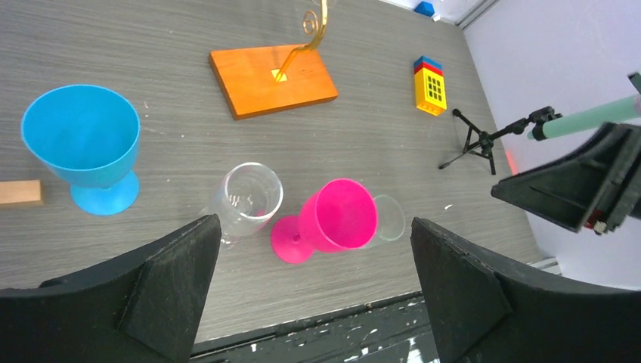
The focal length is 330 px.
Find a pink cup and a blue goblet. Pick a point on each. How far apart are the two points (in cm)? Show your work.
Pink cup: pixel (348, 206), depth ≈ 42.6 cm
Blue goblet: pixel (81, 121), depth ≈ 31.9 cm
Gap in the image plane ≈ 28.7 cm
Depth gap = 42.6 - 31.9 = 10.7 cm
Distance = sqrt(gap in the image plane^2 + depth gap^2) = sqrt(28.7^2 + 10.7^2) = 30.6 cm
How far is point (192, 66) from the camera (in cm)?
52.7
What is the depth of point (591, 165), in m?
0.280
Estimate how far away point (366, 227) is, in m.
0.398
